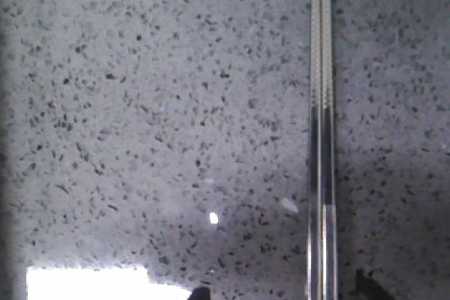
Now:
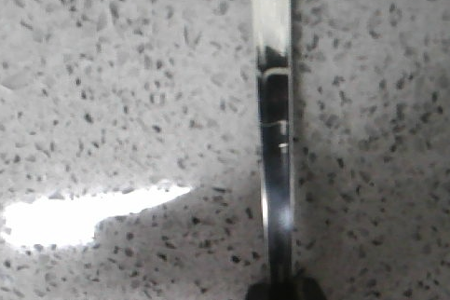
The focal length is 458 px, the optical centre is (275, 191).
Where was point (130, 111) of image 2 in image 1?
[400, 96]
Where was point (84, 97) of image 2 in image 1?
[372, 84]
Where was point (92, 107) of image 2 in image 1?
[376, 91]
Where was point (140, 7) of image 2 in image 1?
[418, 32]
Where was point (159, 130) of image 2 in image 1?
[417, 110]
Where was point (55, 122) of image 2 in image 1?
[350, 99]
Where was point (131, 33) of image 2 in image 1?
[410, 46]
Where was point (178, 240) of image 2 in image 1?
[417, 188]
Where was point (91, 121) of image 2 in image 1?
[373, 100]
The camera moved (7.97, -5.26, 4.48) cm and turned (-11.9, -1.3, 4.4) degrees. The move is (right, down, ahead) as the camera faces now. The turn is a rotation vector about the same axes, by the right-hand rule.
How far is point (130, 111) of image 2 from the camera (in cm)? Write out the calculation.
In image 1: (400, 96)
Lens distortion: small
Without the rotation = (400, 96) rotated by (11.9, 1.3, -4.4) degrees = (409, -21)
Disparity in x = 409 - 130 = 279 px
Pixels from centre = 409 - 275 = 134 px
Depth = (focal length × move right - pixels from centre × move ahead) / disparity = (458 × 7.97 - 134 × 4.48) / 279 = (3650.26 - 600.32) / 279 = 3049.94 / 279 = 10.9 cm
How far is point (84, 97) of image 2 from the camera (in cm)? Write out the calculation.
In image 1: (372, 84)
Lens distortion: small
Without the rotation = (372, 84) rotated by (11.9, 1.3, -4.4) degrees = (378, -32)
Disparity in x = 378 - 84 = 294 px
Pixels from centre = 378 - 275 = 103 px
Depth = (focal length × move right - pixels from centre × move ahead) / disparity = (458 × 7.97 - 103 × 4.48) / 294 = (3650.26 - 461.44) / 294 = 3188.82 / 294 = 10.8 cm
